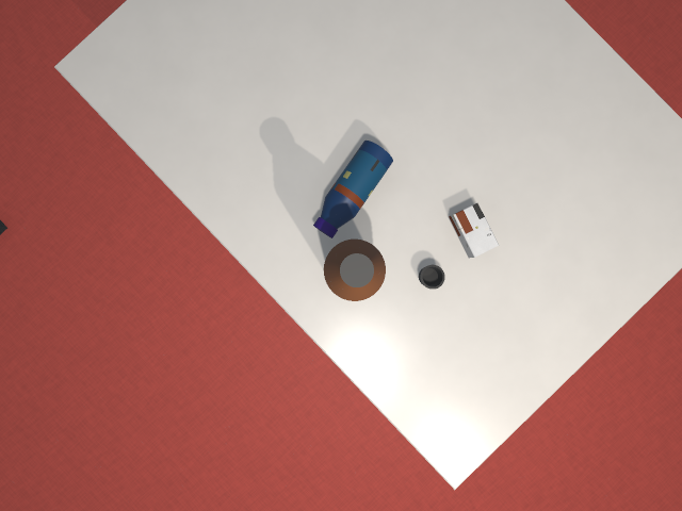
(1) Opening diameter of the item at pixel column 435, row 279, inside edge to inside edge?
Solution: 1.0 inches
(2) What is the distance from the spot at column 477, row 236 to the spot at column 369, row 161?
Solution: 6.6 inches
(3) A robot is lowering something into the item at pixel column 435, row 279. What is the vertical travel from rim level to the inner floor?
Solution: 0.7 inches
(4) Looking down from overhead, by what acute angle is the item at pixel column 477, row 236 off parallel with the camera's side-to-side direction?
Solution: 64 deg
